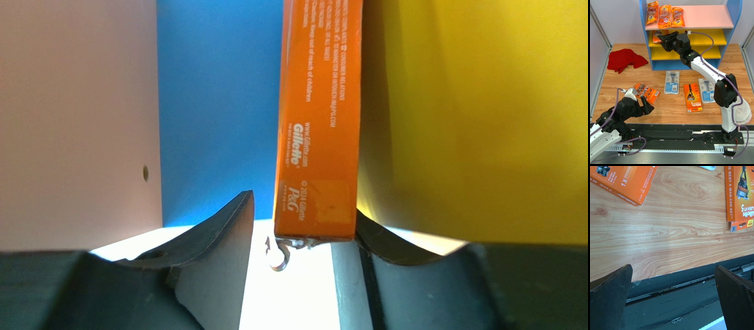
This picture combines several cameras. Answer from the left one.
Depth estimate for the orange pack at (x=317, y=117), please. Give it in cm. Roughly is fine.
9 cm
which one closer to camera, pixel (x=137, y=56) or pixel (x=244, y=86)?
pixel (x=137, y=56)
Estimate the real-world distance between pixel (x=172, y=164) and the orange pack at (x=317, y=117). Give it in cm. Roughly is fine.
15 cm
Distance, pixel (x=153, y=109) to pixel (x=145, y=226)? Give it in cm. Roughly is fine.
8 cm
So is pixel (x=176, y=133) further from the camera than 28 cm, would you say? Reply YES or NO.
NO
What's the as-the-crow-flies distance from pixel (x=137, y=56) to pixel (x=176, y=133)? Give it in cm. Roughly is fine.
5 cm
How far away from the viewer does pixel (x=153, y=109) sit? Give it in cm. Roughly is fine.
20 cm
Quick one: pixel (x=145, y=226) or pixel (x=185, y=35), which is farther out from the camera?
pixel (x=185, y=35)
